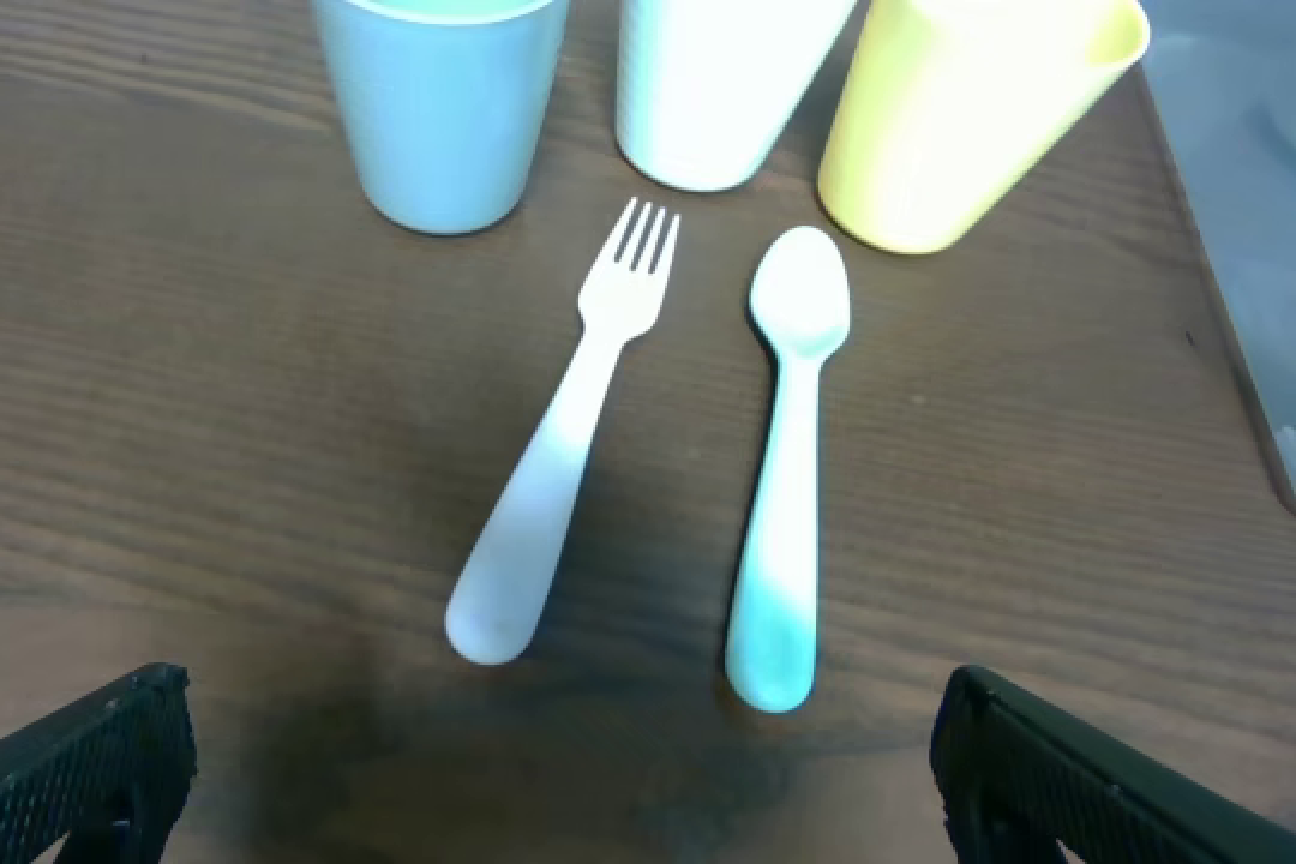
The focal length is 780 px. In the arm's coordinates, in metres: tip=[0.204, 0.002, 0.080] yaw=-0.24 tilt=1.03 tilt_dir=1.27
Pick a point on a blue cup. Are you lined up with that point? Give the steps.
Blue cup: at (440, 109)
Where the gripper would land if lowered vertically: (500, 810)
Offset right in the image ≈ -0.027 m
Offset up in the image ≈ 0.163 m
Image right, in the arm's axes = (cos(yaw), sin(yaw)) = (cos(-0.24), sin(-0.24)) = (0.971, -0.238)
Image up, in the arm's axes = (-sin(yaw), cos(yaw)) = (0.238, 0.971)
Move = offset right · image right + offset up · image up = -0.027 · (0.971, -0.238) + 0.163 · (0.238, 0.971) = (0.013, 0.165) m
New position = tip + move = (0.204, 0.002) + (0.013, 0.165) = (0.217, 0.167) m
Distance to move = √(0.013² + 0.165²) = 0.166 m
Lined up (within 0.02 m)? 0.166 ≥ 0.02, so no
